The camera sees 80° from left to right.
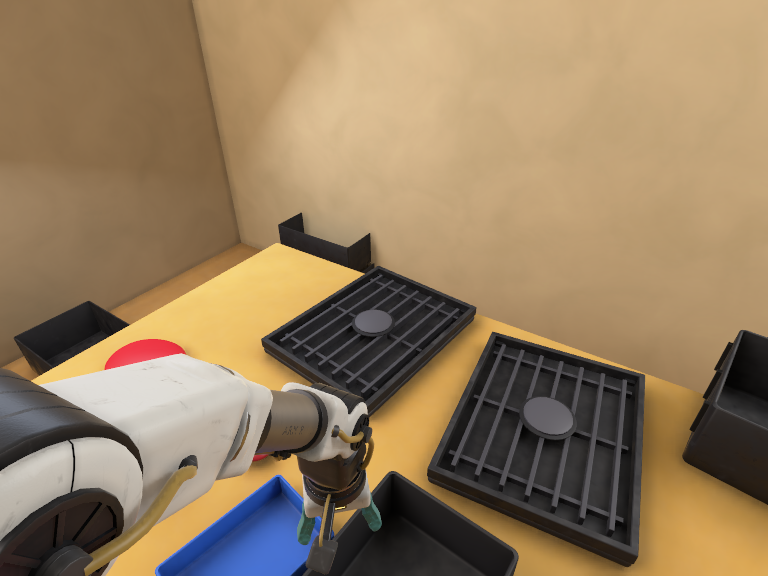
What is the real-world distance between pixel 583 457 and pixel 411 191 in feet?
5.573

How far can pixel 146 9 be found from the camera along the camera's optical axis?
97.03 inches

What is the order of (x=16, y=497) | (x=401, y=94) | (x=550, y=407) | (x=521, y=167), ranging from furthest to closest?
(x=401, y=94)
(x=521, y=167)
(x=550, y=407)
(x=16, y=497)

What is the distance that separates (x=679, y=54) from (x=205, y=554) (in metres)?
1.982

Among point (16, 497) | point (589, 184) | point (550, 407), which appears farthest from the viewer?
point (589, 184)

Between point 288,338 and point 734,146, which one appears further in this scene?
point 734,146

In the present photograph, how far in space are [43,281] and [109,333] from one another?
42.0cm

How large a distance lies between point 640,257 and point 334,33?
5.767 feet

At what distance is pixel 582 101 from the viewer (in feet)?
5.851

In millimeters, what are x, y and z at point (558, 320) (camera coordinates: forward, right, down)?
(2303, 876, 163)

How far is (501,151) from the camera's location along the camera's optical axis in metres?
2.056

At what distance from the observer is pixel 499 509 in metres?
0.918

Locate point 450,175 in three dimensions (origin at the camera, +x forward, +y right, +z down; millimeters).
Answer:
(2256, 327, -553)

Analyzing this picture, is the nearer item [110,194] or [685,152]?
[685,152]

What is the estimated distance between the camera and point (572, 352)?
1.324 m

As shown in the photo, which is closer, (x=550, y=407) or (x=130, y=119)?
(x=550, y=407)

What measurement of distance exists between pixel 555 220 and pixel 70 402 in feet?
6.942

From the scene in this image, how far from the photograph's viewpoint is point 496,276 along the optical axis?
2.385m

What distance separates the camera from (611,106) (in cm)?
173.7

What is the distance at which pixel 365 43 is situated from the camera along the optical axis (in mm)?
2176

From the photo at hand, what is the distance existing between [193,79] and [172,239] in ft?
3.302

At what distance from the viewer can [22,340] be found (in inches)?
90.74

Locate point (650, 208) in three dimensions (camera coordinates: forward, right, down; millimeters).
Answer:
(1828, 1061, -317)
